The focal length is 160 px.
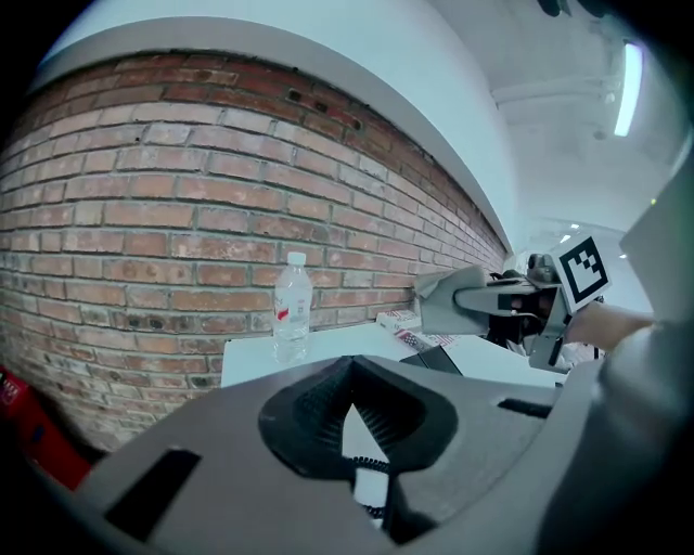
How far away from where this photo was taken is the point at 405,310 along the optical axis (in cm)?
65.5

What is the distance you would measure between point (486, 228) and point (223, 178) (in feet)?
5.716

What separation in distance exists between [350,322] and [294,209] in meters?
0.380

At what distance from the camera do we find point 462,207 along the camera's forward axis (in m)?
0.822

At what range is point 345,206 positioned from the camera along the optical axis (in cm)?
43.3

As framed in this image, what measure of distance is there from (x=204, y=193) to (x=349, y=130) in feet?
1.355

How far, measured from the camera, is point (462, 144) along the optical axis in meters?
0.449

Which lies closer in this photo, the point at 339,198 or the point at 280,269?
the point at 280,269

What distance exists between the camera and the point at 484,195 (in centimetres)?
69.2

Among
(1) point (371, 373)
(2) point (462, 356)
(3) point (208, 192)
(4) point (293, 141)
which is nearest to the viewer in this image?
(1) point (371, 373)

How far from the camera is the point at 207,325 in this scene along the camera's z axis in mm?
304

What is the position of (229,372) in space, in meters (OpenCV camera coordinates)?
(-0.224, 0.181, 0.242)

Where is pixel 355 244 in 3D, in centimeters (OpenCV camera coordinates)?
(1.9, -9.5, 47.6)

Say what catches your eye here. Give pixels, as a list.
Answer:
- cord [372, 464]

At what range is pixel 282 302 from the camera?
0.268 m

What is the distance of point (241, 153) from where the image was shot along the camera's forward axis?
0.878 feet

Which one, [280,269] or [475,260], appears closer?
[280,269]

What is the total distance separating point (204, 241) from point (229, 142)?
222 mm
